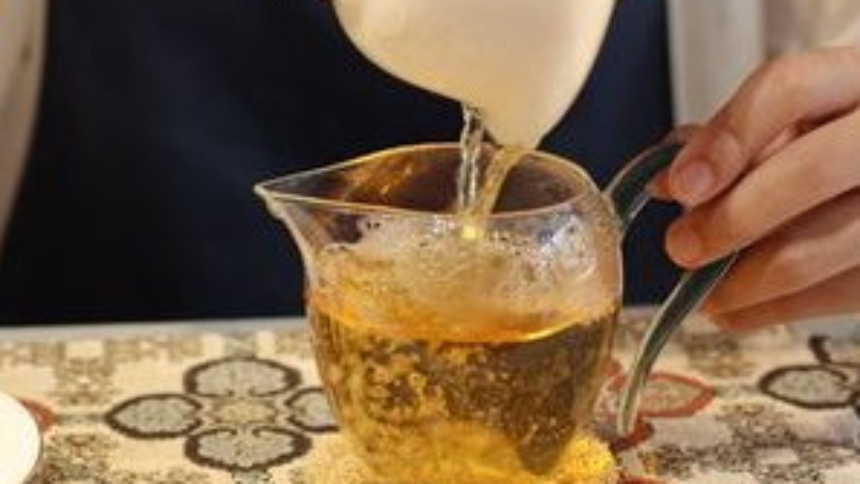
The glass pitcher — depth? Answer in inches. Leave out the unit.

28.9

